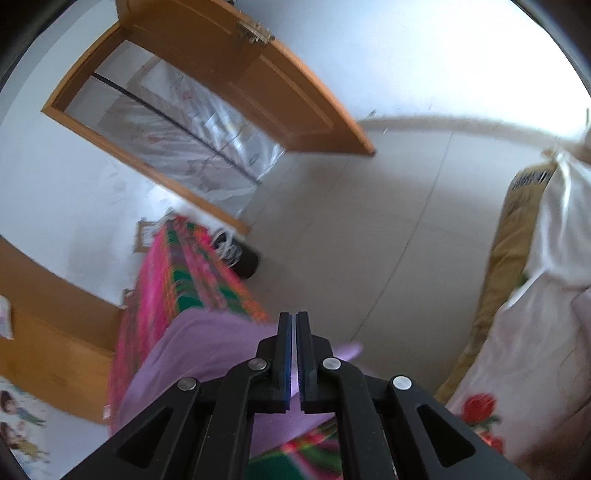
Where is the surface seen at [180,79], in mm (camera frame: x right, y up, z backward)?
(-919, 1451, -1226)

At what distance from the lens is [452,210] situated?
70.4 centimetres

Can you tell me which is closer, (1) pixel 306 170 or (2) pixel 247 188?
(1) pixel 306 170

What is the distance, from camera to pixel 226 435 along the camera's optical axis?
0.04 meters

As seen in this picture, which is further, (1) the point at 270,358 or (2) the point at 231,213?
(2) the point at 231,213

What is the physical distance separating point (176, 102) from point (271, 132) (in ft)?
2.80

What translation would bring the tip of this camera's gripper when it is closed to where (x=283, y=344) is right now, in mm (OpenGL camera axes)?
(-5, 0, 38)

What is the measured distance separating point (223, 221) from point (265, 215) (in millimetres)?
319

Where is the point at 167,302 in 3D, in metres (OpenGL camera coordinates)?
(-0.149, -0.052, -0.237)

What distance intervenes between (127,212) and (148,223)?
0.721 ft

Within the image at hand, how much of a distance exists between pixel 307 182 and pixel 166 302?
1.35 m

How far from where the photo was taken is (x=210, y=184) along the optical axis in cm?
171.5

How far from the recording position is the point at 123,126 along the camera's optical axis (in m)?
1.14

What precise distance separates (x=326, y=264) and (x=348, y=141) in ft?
2.35

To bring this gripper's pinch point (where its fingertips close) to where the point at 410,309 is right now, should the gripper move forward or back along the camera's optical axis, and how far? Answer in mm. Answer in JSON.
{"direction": "forward", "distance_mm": 562}

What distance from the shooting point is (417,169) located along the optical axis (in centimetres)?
88.3

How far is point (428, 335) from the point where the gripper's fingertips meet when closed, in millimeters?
679

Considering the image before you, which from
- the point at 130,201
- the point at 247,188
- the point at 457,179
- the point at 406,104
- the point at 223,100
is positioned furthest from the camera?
the point at 247,188

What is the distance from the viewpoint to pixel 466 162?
0.70m

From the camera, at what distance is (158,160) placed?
4.633ft

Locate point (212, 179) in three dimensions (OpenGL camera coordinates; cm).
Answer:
(-67.3, 65.3, -171.3)

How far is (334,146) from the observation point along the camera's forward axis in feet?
4.23

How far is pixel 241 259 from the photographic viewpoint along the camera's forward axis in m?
1.32

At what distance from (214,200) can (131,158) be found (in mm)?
806

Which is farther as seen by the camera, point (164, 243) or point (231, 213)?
point (231, 213)

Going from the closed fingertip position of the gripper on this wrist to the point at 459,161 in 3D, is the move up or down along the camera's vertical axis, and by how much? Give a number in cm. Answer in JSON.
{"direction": "up", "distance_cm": 46.1}

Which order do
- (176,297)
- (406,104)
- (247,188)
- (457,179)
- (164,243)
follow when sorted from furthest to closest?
1. (247,188)
2. (406,104)
3. (457,179)
4. (164,243)
5. (176,297)
